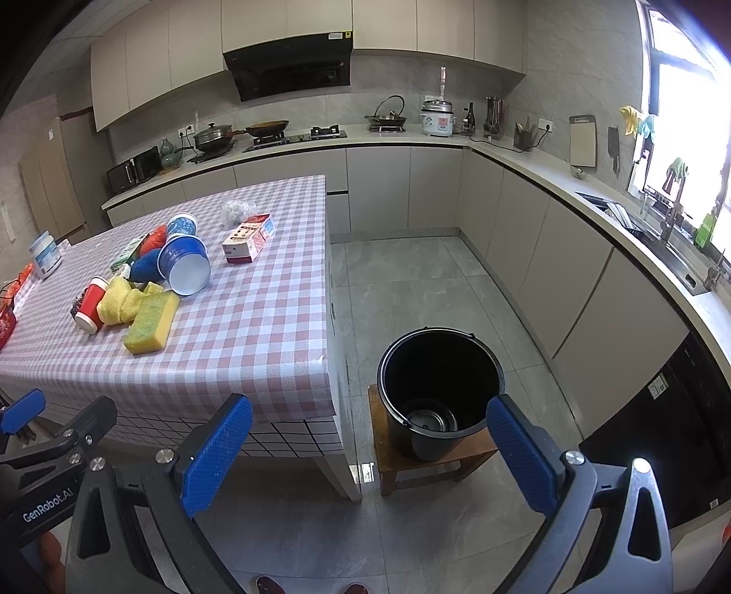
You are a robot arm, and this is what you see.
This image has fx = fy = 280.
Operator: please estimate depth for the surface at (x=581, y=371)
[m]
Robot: roughly 0.975 meters
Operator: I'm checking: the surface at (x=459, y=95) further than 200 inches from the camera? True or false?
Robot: false
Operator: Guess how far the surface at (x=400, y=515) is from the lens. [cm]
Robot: roughly 83.1 centimeters
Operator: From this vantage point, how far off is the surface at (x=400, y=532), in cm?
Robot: roughly 77.9 centimeters
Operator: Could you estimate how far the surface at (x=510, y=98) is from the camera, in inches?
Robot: roughly 64.4 inches
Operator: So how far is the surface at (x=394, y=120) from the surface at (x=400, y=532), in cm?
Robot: roughly 243.9 centimeters
